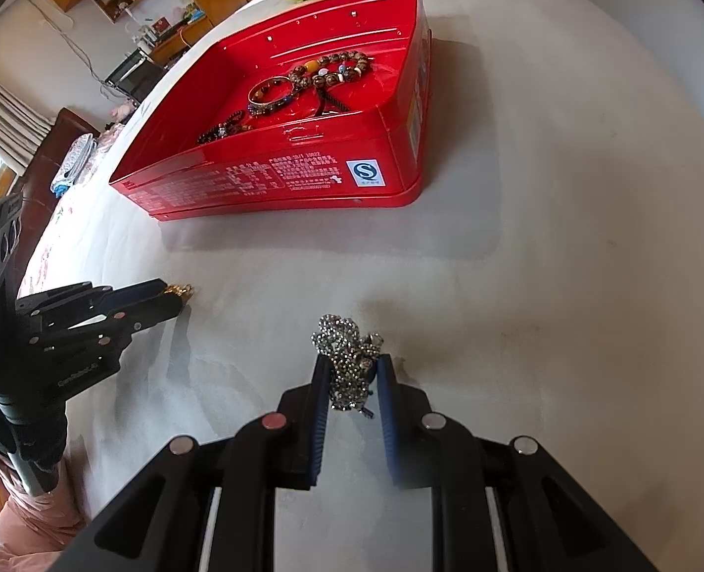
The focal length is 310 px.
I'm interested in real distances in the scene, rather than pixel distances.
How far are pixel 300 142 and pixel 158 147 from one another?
0.21 m

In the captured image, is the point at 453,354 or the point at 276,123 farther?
the point at 276,123

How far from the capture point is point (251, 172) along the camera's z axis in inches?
6.05

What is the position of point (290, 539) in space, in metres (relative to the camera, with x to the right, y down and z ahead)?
(-0.032, 0.130, 0.113)

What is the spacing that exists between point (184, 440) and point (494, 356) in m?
0.12

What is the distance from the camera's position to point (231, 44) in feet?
0.84

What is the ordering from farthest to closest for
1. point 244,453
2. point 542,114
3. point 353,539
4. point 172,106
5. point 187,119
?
point 187,119
point 172,106
point 542,114
point 353,539
point 244,453

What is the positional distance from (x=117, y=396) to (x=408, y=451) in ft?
0.80

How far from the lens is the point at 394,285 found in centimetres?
14.7

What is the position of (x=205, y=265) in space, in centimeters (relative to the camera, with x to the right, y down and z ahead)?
(-10.3, -1.5, 19.5)

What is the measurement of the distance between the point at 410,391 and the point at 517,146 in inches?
6.21

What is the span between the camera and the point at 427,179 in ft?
0.54

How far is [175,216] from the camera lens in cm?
22.5

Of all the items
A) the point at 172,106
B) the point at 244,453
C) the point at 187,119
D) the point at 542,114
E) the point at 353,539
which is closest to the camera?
the point at 244,453

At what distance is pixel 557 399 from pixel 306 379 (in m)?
0.12

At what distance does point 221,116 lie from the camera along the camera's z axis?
27.6cm

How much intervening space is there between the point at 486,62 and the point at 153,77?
2502mm

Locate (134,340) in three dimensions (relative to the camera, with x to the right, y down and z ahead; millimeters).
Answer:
(-176, 43, 197)

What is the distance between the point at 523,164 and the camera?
148 mm

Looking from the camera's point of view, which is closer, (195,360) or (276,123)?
(195,360)

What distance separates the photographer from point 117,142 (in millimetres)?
431

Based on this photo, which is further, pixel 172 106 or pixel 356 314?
pixel 172 106

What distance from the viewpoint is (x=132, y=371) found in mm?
186
